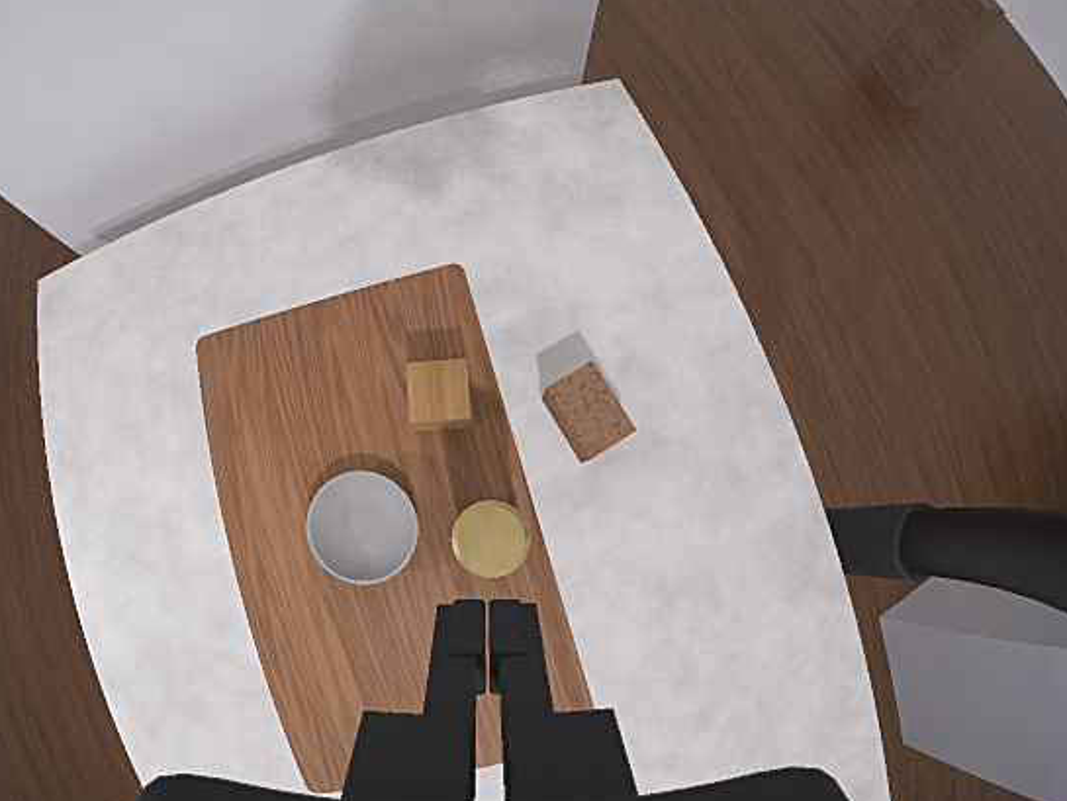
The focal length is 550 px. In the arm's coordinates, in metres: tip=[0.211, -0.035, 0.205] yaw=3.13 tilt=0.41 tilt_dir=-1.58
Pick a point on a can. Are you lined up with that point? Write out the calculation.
Can: at (490, 539)
Going straight down, the gripper lands at: (486, 554)
Gap right in the image ~ 0.003 m
Gap up in the image ~ 0.009 m
Image right, in the arm's axes = (cos(yaw), sin(yaw)) = (cos(3.13), sin(3.13)) = (-1.000, 0.012)
Image up, in the arm's axes = (-sin(yaw), cos(yaw)) = (-0.012, -1.000)
Move = gap right * image right + gap up * image up = 0.003 * (-1.000, 0.012) + 0.009 * (-0.012, -1.000) = (-0.003, -0.009) m
New position = tip + move = (0.211, -0.035) + (-0.003, -0.009) = (0.208, -0.044) m
Length of the move = sqrt((-0.003)**2 + (-0.009)**2) = 0.009 m
Lined up (within 0.02 m)? 0.009 < 0.02, so yes
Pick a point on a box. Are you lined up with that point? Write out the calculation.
Box: at (588, 412)
Going straight down, the gripper lands at: (486, 554)
Gap right in the image ~ 0.087 m
Gap up in the image ~ 0.109 m
Image right, in the arm's axes = (cos(yaw), sin(yaw)) = (cos(3.13), sin(3.13)) = (-1.000, 0.012)
Image up, in the arm's axes = (-sin(yaw), cos(yaw)) = (-0.012, -1.000)
Move = gap right * image right + gap up * image up = 0.087 * (-1.000, 0.012) + 0.109 * (-0.012, -1.000) = (-0.088, -0.108) m
New position = tip + move = (0.211, -0.035) + (-0.088, -0.108) = (0.123, -0.143) m
Length of the move = sqrt((-0.088)**2 + (-0.108)**2) = 0.139 m
Lined up (within 0.02 m)? 0.139 >= 0.02, so no
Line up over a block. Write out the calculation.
Block: at (439, 394)
Going straight down, the gripper lands at: (486, 554)
Gap right in the image ~ -0.038 m
Gap up in the image ~ 0.125 m
Image right, in the arm's axes = (cos(yaw), sin(yaw)) = (cos(3.13), sin(3.13)) = (-1.000, 0.012)
Image up, in the arm's axes = (-sin(yaw), cos(yaw)) = (-0.012, -1.000)
Move = gap right * image right + gap up * image up = -0.038 * (-1.000, 0.012) + 0.125 * (-0.012, -1.000) = (0.036, -0.125) m
New position = tip + move = (0.211, -0.035) + (0.036, -0.125) = (0.247, -0.160) m
Length of the move = sqrt(0.036**2 + (-0.125)**2) = 0.130 m
Already lined up (within 0.02 m)? 0.130 >= 0.02, so no
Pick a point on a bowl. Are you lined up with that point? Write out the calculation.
Bowl: at (363, 527)
Going straight down, the gripper lands at: (486, 554)
Gap right in the image ~ -0.112 m
Gap up in the image ~ 0.010 m
Image right, in the arm's axes = (cos(yaw), sin(yaw)) = (cos(3.13), sin(3.13)) = (-1.000, 0.012)
Image up, in the arm's axes = (-sin(yaw), cos(yaw)) = (-0.012, -1.000)
Move = gap right * image right + gap up * image up = -0.112 * (-1.000, 0.012) + 0.010 * (-0.012, -1.000) = (0.112, -0.011) m
New position = tip + move = (0.211, -0.035) + (0.112, -0.011) = (0.323, -0.046) m
Length of the move = sqrt(0.112**2 + (-0.011)**2) = 0.113 m
Lined up (within 0.02 m)? 0.113 >= 0.02, so no
